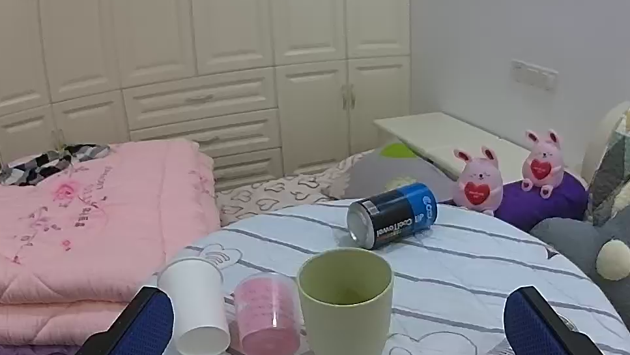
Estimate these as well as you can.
Imagine the robot picked up the green cup seen at 346,311 and placed it at the dark blue can seen at 392,214. Would it have moved the object closer to the camera or farther from the camera? -> Farther
Moving the white paper cup seen at 197,307 toward the dark blue can seen at 392,214: is that a move to the left or to the right in this view? -> Right
If the robot picked up the dark blue can seen at 392,214 and carried it over to the pink cup seen at 267,316, would it move up or down in the image? -> Down
In image coordinates, must the dark blue can seen at 392,214 move up or down to reach the white paper cup seen at 197,307? -> Down
In terms of the image's left and right, which way does the green cup seen at 346,311 go to reach the white paper cup seen at 197,307? -> Left
